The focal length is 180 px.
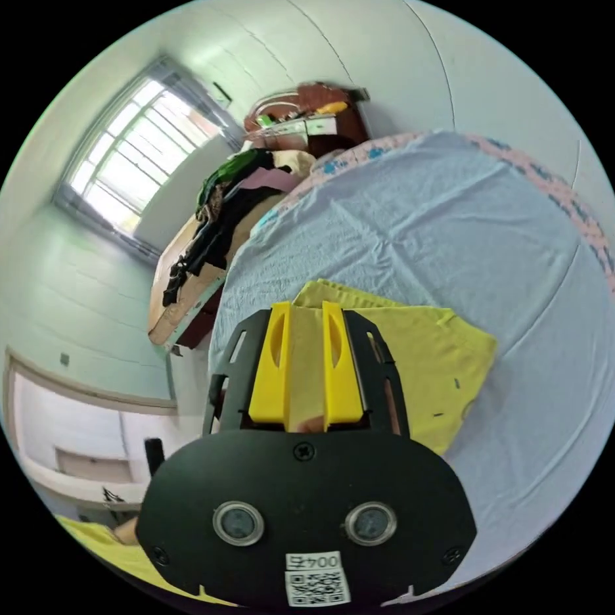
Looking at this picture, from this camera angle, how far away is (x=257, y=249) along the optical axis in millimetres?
529

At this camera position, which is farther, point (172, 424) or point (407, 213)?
point (172, 424)

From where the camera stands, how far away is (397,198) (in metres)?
0.384

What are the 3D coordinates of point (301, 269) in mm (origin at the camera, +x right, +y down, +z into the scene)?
(-15, -91, 428)

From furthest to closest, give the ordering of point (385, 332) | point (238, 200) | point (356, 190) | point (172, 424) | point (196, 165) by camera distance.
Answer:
point (196, 165)
point (172, 424)
point (238, 200)
point (356, 190)
point (385, 332)

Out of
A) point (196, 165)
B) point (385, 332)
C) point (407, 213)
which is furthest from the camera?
point (196, 165)

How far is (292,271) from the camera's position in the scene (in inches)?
17.26

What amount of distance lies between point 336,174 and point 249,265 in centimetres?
39.1

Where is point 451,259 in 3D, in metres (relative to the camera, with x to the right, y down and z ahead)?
(0.273, -0.094, 0.282)

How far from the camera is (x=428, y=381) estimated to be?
0.230 m

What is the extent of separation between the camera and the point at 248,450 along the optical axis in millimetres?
43

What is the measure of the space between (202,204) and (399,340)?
1764mm

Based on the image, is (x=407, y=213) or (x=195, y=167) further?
(x=195, y=167)

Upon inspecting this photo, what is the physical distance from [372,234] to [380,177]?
0.739 feet

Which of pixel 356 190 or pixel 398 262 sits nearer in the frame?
pixel 398 262

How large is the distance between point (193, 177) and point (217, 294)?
2.568m

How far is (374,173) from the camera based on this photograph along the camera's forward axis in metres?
0.444

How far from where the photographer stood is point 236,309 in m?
0.481

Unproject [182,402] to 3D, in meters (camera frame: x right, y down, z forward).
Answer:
(-1.446, 1.081, 1.667)

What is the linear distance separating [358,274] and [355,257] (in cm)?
4.5

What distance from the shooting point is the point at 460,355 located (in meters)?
0.218

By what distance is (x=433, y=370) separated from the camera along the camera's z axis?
0.232 m

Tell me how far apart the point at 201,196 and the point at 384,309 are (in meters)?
1.753
